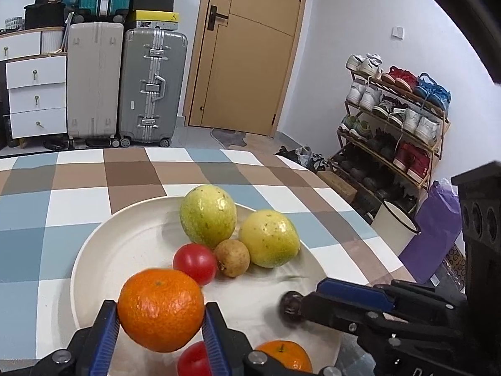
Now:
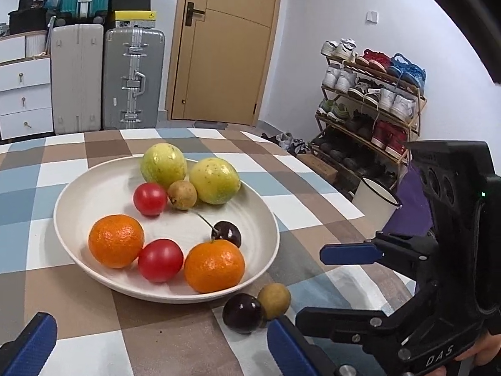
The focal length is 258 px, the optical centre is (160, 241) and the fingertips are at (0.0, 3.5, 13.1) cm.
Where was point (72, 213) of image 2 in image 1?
[94, 275]
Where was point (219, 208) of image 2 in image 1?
[270, 271]
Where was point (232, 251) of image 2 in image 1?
[300, 357]
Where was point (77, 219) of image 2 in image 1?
[100, 283]
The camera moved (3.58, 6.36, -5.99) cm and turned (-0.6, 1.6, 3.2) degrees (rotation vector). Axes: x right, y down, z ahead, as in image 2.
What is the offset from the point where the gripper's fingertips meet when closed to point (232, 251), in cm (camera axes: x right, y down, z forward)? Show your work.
In image 1: (300, 357)
Lens distortion: too large to triangulate
Depth by eye ~ 19.9 cm
Right of the camera = (x - centre x) * depth / focal length = (232 - 160) * 19.9 / 258 = 5.6 cm
Down from the camera = (y - centre y) * depth / focal length = (251 - 241) * 19.9 / 258 = 0.8 cm
From the fingertips = (right, down, depth) - fingertips = (5.6, 0.8, 19.9) - (0.0, 3.5, 13.1) = (5.6, -2.7, 6.8) cm
Between the fingers? no
